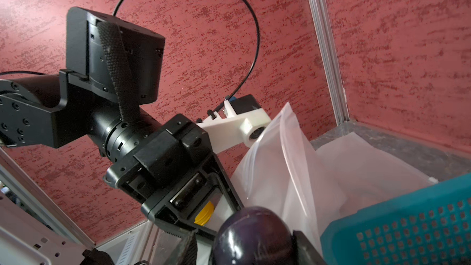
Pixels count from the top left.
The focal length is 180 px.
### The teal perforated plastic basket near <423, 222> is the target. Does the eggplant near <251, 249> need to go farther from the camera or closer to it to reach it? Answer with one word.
farther

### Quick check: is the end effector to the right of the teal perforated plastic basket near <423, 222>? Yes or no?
no

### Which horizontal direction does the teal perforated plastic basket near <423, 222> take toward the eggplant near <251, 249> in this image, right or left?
left

